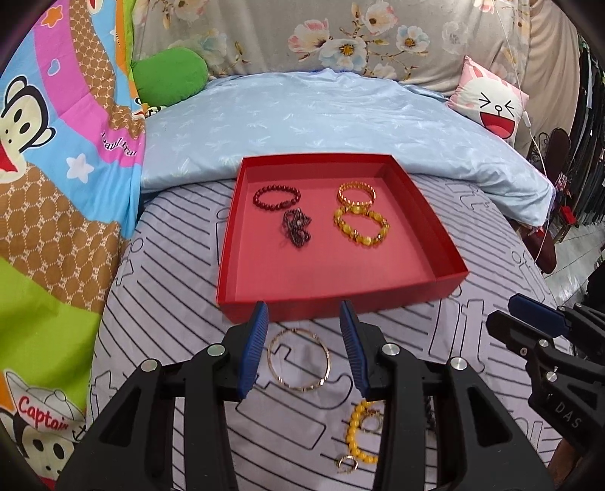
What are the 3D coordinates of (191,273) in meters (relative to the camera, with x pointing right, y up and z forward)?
(-0.130, -0.033, 0.250)

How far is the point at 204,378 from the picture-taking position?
0.200 ft

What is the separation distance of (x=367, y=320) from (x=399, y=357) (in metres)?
0.152

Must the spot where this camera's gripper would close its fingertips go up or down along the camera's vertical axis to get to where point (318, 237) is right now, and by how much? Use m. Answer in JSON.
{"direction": "up", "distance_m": 0.044}

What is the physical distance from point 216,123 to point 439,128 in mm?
603

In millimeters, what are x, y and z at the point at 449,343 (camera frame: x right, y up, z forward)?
(154, -103, 193)

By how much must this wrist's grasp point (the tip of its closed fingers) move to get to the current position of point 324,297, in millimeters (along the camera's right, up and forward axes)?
(18, -6, 49)

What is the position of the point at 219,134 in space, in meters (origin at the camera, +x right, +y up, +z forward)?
(-0.168, 0.226, 0.413)

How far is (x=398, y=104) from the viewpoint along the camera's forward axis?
2.117ft

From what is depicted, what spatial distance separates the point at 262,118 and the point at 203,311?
0.434m

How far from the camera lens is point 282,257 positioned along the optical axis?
0.267 meters

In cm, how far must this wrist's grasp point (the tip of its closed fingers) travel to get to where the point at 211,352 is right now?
6.6

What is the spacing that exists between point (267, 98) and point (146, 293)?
62.7 cm

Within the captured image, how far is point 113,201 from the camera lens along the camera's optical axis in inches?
11.40

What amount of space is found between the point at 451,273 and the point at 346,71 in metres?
1.059

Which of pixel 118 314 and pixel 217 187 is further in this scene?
pixel 217 187

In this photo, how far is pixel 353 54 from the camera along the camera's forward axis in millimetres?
774

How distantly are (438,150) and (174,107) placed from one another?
81.6cm

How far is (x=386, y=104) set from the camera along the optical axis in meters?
0.624

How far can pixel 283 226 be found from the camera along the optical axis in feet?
0.981

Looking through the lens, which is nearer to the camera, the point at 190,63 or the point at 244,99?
the point at 244,99

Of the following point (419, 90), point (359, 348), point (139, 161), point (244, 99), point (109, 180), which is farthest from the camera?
point (419, 90)

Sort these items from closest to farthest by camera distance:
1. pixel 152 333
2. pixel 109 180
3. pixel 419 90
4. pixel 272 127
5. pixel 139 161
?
1. pixel 152 333
2. pixel 109 180
3. pixel 139 161
4. pixel 272 127
5. pixel 419 90

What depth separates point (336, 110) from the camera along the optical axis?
0.516 metres

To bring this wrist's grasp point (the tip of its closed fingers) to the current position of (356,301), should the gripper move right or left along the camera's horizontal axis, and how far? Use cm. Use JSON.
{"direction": "right", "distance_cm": 4.6}

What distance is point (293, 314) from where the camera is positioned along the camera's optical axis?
0.660 feet

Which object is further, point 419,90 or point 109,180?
point 419,90
